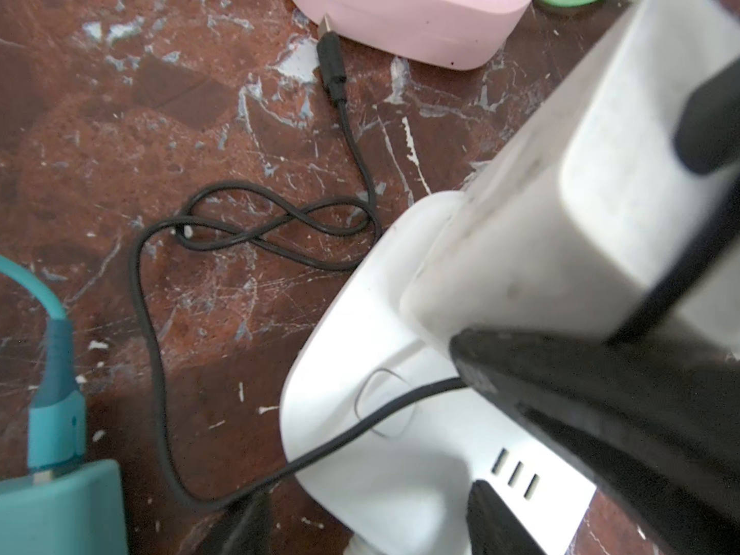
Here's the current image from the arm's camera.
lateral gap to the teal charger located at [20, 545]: 7.8 centimetres to the left
